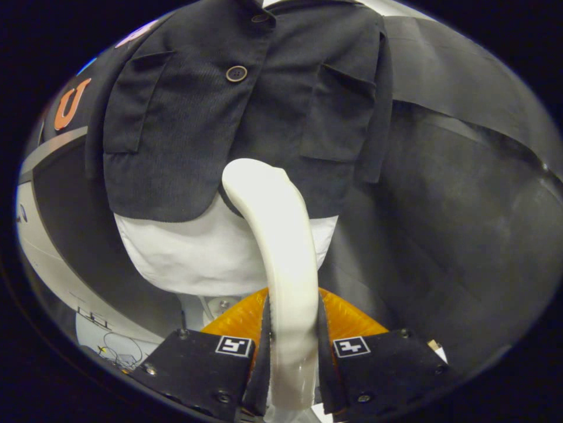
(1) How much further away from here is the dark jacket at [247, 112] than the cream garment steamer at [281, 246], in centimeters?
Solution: ~3.8 cm
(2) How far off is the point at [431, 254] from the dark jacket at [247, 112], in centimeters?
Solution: ~46.4 cm
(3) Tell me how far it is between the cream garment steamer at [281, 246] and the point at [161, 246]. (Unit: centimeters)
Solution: ~15.5 cm
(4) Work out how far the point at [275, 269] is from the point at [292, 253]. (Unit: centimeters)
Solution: ~1.6 cm
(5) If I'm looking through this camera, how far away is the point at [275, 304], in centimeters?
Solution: ~10.3 cm
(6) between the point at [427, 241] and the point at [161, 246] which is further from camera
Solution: the point at [427, 241]
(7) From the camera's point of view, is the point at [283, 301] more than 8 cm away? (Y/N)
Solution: Y
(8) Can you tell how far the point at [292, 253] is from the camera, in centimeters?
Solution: ~11.4 cm
